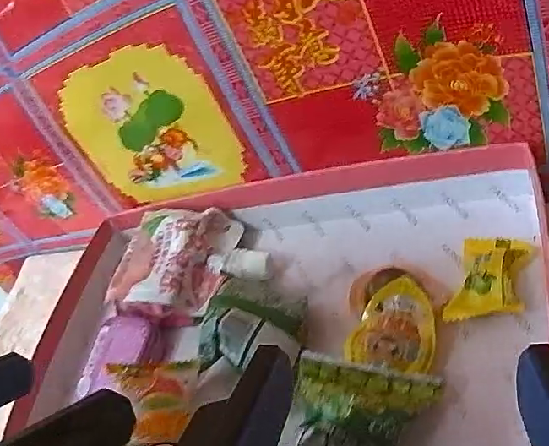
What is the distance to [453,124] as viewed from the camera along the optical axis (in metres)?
0.23

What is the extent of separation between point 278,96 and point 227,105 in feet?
0.10

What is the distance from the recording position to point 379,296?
21.4cm

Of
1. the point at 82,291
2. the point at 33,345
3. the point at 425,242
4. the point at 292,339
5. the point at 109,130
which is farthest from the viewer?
the point at 33,345

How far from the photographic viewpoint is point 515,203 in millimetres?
235

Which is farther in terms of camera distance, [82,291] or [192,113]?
[82,291]

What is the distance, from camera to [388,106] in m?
0.23

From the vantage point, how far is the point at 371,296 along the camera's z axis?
0.745ft

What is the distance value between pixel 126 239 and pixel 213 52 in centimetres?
17.0

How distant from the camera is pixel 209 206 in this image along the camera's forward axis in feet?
1.04

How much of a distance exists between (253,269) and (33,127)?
0.18 meters

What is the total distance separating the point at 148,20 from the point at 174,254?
125mm

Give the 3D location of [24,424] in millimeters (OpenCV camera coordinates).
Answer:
(-154, 114, 266)

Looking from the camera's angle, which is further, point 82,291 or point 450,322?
point 82,291

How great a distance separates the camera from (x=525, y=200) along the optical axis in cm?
23.2

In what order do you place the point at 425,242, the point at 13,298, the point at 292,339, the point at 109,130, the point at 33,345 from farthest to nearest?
the point at 13,298, the point at 33,345, the point at 109,130, the point at 425,242, the point at 292,339

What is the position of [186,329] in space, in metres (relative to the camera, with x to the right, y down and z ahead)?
(-0.051, 0.059, 0.284)

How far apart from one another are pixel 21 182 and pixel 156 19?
0.21m

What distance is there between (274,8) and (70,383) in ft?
0.81

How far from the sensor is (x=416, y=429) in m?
0.19

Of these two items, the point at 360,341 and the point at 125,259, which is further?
the point at 125,259

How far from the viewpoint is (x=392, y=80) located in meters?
0.22

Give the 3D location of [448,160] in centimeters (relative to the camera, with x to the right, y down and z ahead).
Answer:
(8.4, -3.1, 24.2)
